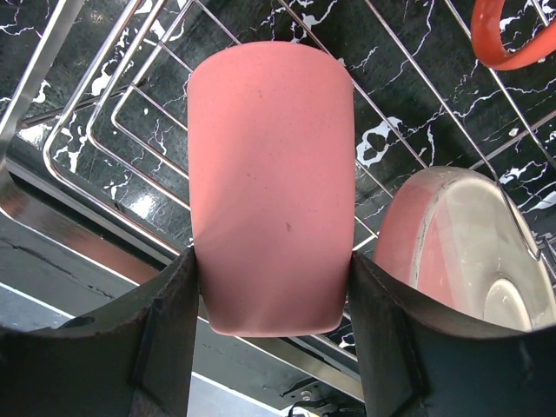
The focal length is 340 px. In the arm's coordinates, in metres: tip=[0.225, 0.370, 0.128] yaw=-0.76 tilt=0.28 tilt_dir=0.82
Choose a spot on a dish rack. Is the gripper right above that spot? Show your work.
Dish rack: pixel (118, 91)
Going straight down, the gripper lands at: (277, 256)
Gap right in the picture ≈ -0.106 m
Gap up in the picture ≈ 0.042 m
Picture right, in the arm's axes = (cos(yaw), sin(yaw)) = (cos(-0.76), sin(-0.76)) = (0.725, -0.689)
Picture up, in the arm's axes = (-sin(yaw), cos(yaw)) = (0.689, 0.725)
Move = gap right * picture right + gap up * picture up = -0.106 * (0.725, -0.689) + 0.042 * (0.689, 0.725) = (-0.048, 0.103) m
Goal = tip + move = (0.225, 0.370) + (-0.048, 0.103) = (0.177, 0.473) m
Distance to move = sqrt((-0.048)^2 + 0.103^2) = 0.114 m
Lined up (within 0.02 m)? 0.114 >= 0.02, so no
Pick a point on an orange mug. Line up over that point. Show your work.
Orange mug: pixel (489, 49)
Going straight down, the gripper lands at: (277, 256)
Gap right in the picture ≈ 0.100 m
Gap up in the picture ≈ 0.073 m
Picture right, in the arm's axes = (cos(yaw), sin(yaw)) = (cos(-0.76), sin(-0.76)) = (0.725, -0.689)
Picture up, in the arm's axes = (-sin(yaw), cos(yaw)) = (0.689, 0.725)
Move = gap right * picture right + gap up * picture up = 0.100 * (0.725, -0.689) + 0.073 * (0.689, 0.725) = (0.123, -0.016) m
Goal = tip + move = (0.225, 0.370) + (0.123, -0.016) = (0.348, 0.354) m
Distance to move = sqrt(0.123^2 + (-0.016)^2) = 0.124 m
Already lined up (within 0.02 m)? 0.124 >= 0.02, so no
